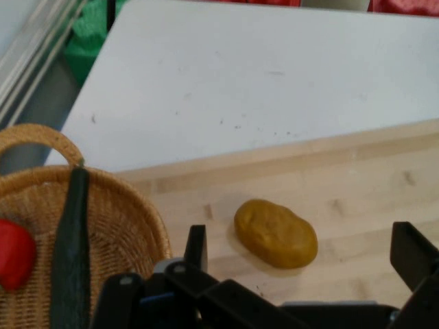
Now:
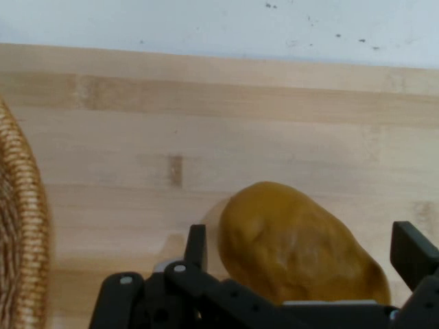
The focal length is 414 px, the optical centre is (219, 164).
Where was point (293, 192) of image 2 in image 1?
[262, 200]
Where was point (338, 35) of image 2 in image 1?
[275, 133]
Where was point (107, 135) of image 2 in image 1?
[171, 203]
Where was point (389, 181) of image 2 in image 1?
[314, 194]
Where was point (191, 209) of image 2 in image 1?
[219, 228]
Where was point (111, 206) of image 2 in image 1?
[181, 235]
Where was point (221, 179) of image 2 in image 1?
[231, 211]
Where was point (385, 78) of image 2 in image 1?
[301, 147]
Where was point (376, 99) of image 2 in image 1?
[299, 158]
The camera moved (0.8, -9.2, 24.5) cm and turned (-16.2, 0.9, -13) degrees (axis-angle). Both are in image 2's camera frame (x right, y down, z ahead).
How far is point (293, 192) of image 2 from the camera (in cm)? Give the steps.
Match in image 1: (262, 200)
Lens distortion: small
Corrected for the turn = (262, 200) rotated by (16.2, -0.9, 13) degrees = (260, 91)
Parallax in y = 91 - 192 = -101 px
Pixels from centre = 91 - 164 = -73 px
Depth = (focal length × move down - pixels from centre × move ahead) / parallax = (414 × (-9.2) - (-73) × 24.5) / (-101) = (-3808.8 - (-1788.5)) / (-101) = -2020.3 / (-101) = 20.0 cm
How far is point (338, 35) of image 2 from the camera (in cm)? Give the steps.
Match in image 1: (275, 133)
Lens distortion: small
Corrected for the turn = (275, 133) rotated by (16.2, -0.9, 13) degrees = (291, 25)
Parallax in x = 291 - 338 = -47 px
Pixels from centre = 291 - 219 = 72 px
Depth = (focal length × move right - pixels from centre × move ahead) / parallax = (414 × 0.8 - 72 × 24.5) / (-47) = (331.2 - 1764) / (-47) = -1432.8 / (-47) = 30.5 cm
